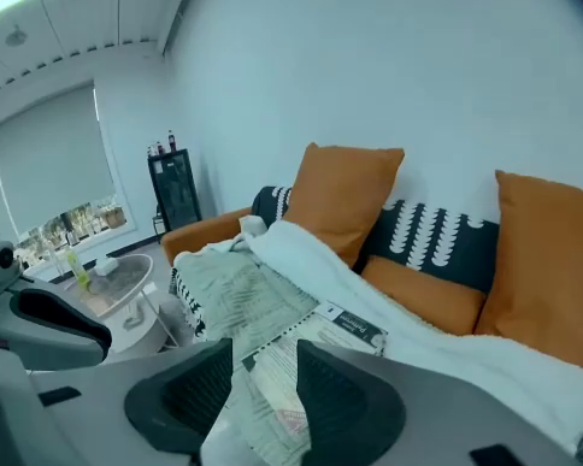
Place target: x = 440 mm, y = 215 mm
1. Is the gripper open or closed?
Open
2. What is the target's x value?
440 mm
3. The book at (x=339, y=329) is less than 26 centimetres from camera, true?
No
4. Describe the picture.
A gripper is held over a sofa with orange cushions, a white blanket, a patterned green cloth and a printed item, with a small round table, a dark cabinet and a window in the background.
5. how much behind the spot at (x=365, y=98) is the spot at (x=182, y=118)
149.4 centimetres
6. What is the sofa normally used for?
Sitting or lounging
